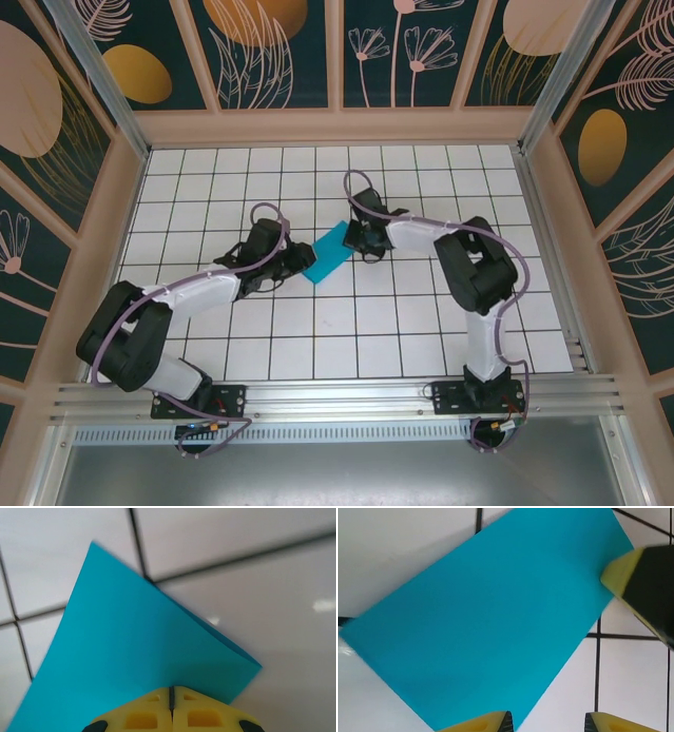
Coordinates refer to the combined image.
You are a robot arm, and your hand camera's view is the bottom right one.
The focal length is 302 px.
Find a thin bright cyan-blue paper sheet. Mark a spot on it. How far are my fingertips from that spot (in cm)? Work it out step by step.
Where the fingertips would meet: at (549, 725), depth ~ 9.4 cm
Thin bright cyan-blue paper sheet: at (492, 606), depth ~ 16.4 cm
Forward = object depth - fingertip depth = 16.4 - 9.4 = 7.0 cm
Right of the fingertips ~ -2.9 cm
Down from the fingertips ~ -3.9 cm
Straight-line distance = sqrt(forward**2 + right**2 + down**2) = sqrt(7.0**2 + (-2.9)**2 + (-3.9)**2) = 8.5 cm
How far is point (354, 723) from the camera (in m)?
0.124
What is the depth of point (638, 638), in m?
0.252
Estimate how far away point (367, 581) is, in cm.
12.8
